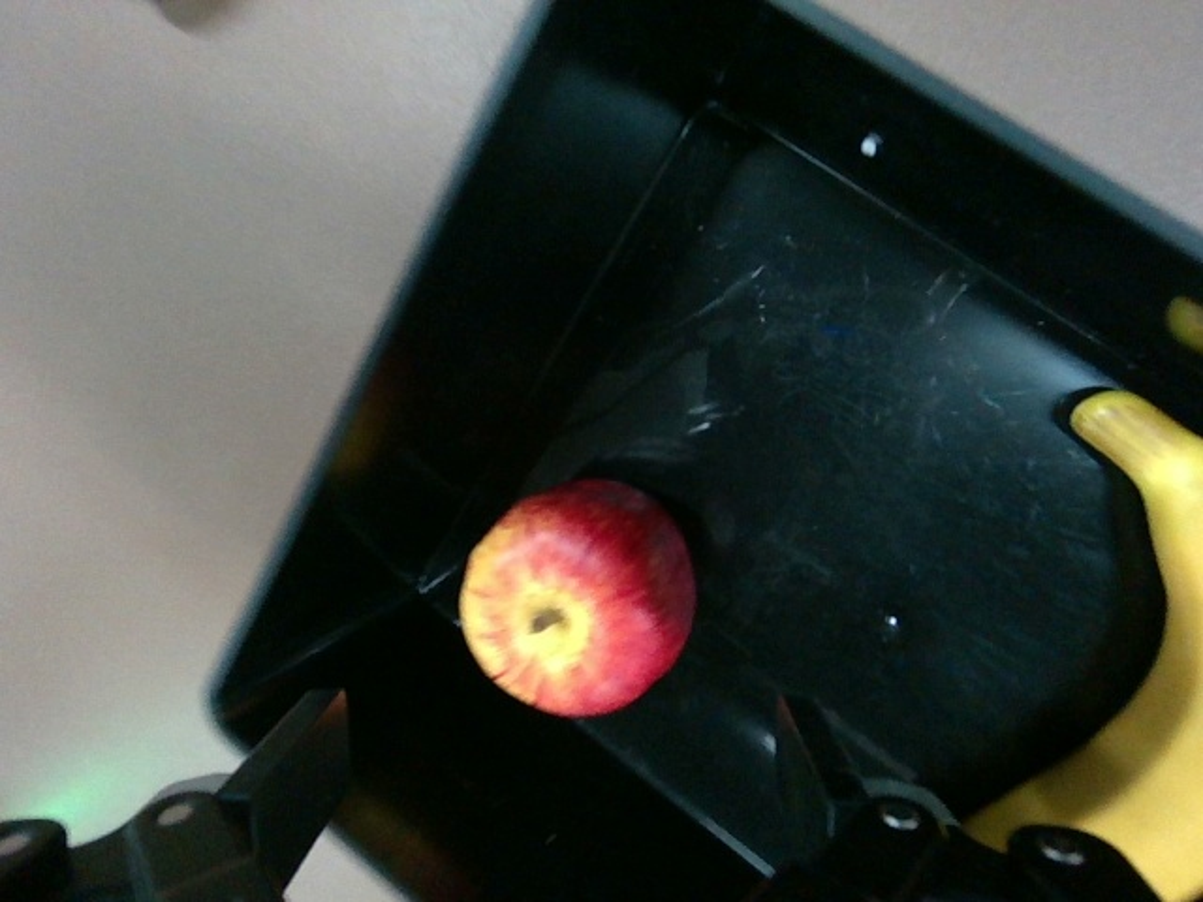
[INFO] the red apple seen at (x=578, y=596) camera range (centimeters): 20.8
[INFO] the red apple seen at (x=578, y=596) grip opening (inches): 3.0
